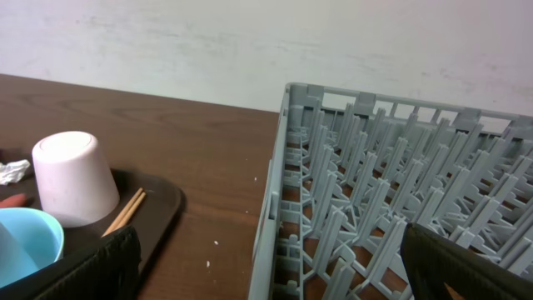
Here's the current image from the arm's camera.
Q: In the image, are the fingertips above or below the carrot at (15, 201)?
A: Below
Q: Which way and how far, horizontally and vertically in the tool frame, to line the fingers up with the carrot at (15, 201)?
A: 27.1 centimetres to the left, then 10.1 centimetres down
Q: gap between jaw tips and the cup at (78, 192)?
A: About 25.7 centimetres
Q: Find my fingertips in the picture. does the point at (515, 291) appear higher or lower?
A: Lower
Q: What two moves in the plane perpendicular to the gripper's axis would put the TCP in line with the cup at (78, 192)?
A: 18.8 centimetres to the left, then 8.2 centimetres down
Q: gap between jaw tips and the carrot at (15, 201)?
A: About 33.3 centimetres
